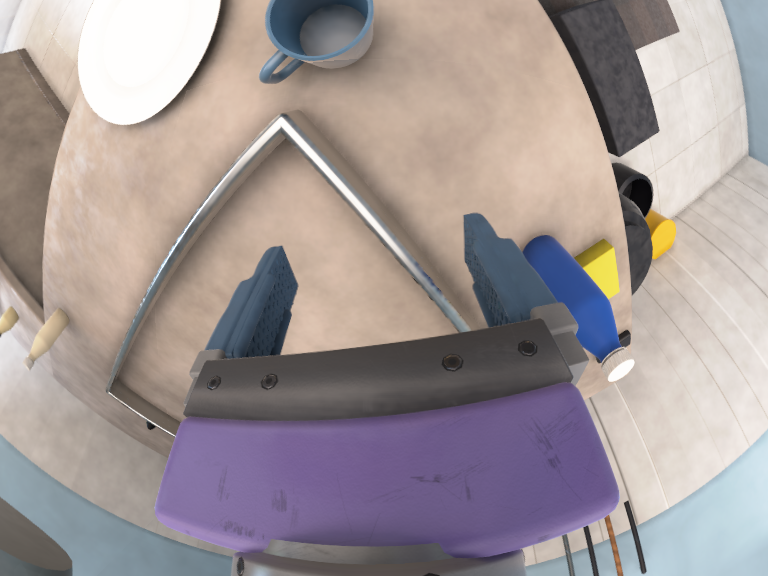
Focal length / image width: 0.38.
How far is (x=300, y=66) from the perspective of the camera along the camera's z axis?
240 mm

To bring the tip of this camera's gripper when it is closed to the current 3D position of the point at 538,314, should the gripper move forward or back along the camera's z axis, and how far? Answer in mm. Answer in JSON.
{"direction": "back", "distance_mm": 75}

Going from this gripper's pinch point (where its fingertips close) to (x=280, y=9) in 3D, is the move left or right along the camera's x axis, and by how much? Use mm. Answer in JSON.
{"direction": "left", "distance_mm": 80}

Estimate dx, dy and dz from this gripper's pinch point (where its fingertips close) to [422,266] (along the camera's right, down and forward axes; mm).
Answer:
(50, -6, 187)

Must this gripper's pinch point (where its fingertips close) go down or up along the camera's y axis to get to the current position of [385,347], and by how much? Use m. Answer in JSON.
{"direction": "down", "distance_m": 0.033}

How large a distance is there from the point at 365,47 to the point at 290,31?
74 millimetres

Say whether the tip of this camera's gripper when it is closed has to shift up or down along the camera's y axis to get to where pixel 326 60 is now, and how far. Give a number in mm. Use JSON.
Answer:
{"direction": "up", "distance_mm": 158}

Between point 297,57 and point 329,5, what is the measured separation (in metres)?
0.116

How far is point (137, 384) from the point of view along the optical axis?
62.5 centimetres

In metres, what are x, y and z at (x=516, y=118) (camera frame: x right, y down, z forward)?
(0.154, -0.197, 0.275)

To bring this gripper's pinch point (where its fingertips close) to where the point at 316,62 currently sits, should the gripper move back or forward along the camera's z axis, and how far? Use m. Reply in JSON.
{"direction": "forward", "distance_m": 0.030}

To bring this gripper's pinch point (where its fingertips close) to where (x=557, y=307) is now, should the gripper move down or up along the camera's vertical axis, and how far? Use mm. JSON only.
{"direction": "down", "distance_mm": 25}

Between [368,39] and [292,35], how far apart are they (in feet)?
0.255

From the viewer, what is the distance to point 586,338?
0.250 meters

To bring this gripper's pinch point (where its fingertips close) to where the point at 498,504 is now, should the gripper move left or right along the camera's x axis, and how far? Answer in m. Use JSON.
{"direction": "right", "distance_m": 0.023}

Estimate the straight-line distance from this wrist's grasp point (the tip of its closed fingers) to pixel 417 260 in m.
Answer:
0.187

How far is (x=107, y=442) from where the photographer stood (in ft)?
3.398

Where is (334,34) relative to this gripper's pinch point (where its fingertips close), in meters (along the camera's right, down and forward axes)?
(-0.046, -0.240, 0.064)

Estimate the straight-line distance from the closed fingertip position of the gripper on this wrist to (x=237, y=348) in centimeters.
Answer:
8.6

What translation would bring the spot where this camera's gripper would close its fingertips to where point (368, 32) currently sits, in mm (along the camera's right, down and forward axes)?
(-7, -180, 14)
